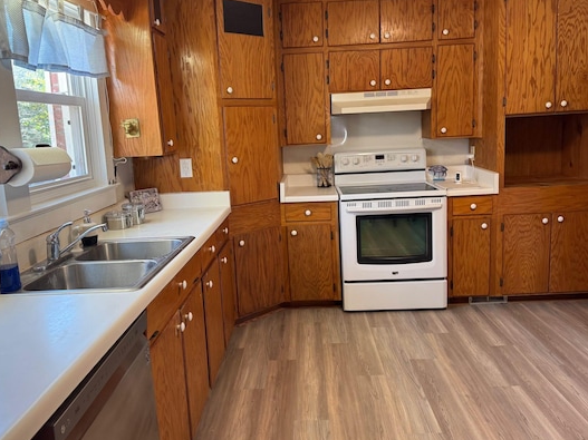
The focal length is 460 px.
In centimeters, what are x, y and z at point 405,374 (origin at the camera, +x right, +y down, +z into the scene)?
(62, 85, 255)

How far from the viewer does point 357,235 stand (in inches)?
131

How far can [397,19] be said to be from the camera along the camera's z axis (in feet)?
11.1

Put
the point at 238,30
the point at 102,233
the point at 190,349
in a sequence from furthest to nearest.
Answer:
the point at 238,30, the point at 102,233, the point at 190,349

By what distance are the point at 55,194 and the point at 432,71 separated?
9.02ft

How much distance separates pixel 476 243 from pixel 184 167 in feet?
7.15

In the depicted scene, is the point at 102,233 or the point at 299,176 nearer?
the point at 102,233

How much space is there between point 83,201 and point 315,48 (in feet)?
6.82

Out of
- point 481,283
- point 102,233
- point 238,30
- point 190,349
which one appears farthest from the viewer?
point 481,283

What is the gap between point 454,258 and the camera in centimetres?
341

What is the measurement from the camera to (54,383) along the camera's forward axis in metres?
0.94

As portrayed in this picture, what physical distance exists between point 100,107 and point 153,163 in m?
0.54

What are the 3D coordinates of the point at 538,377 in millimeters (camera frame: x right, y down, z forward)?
(1306, 839, 2475)

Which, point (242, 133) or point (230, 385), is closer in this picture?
point (230, 385)

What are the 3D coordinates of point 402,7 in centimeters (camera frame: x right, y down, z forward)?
(81, -160, 338)

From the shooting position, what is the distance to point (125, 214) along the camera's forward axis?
247 centimetres

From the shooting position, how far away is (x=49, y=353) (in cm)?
106

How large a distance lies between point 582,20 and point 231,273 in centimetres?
298

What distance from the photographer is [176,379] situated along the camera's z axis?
5.89 feet

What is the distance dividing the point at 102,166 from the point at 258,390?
153cm

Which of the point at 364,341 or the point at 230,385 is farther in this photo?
the point at 364,341

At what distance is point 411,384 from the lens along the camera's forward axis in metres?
2.45

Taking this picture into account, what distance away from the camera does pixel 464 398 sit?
2.32 m
